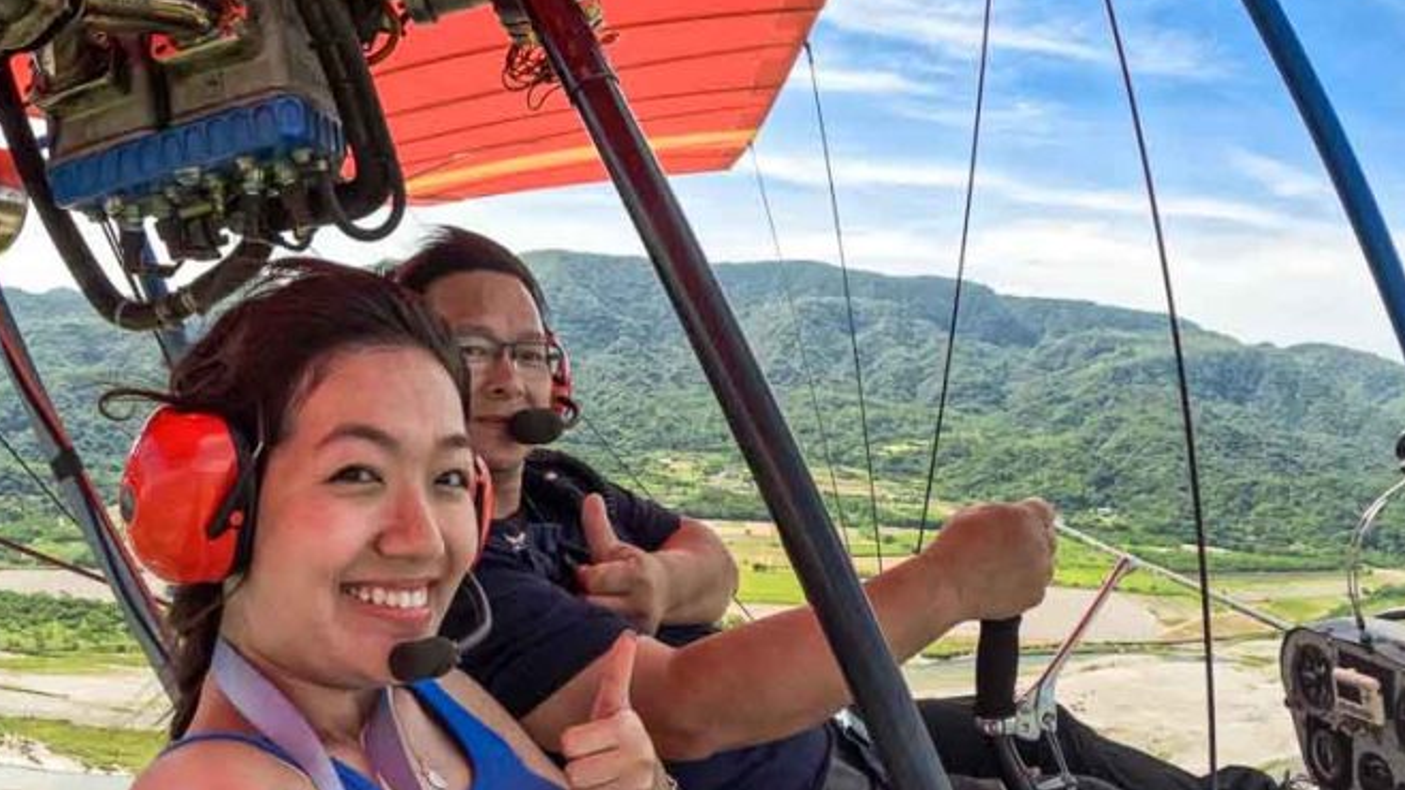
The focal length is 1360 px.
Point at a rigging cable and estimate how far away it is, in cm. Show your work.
Position in the image: (850, 310)
Endpoints: (806, 39), (885, 569)
Apparent size = √((885 - 806)² + (569 - 39)²) = 536 px
True size ≈ 85.2 cm
Depth = focal length × true size / apparent size = 1360 × 85.2 / 536 = 216.2 cm
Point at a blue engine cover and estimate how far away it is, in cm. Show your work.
Position in the image: (199, 150)
Endpoints: (52, 184), (336, 118)
Apparent size = √((336 - 52)² + (184 - 118)²) = 292 px
True size ≈ 24.0 cm
Depth = focal length × true size / apparent size = 1360 × 24.0 / 292 = 111.8 cm
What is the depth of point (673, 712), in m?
1.115
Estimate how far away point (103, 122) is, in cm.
114.9
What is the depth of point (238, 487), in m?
0.895
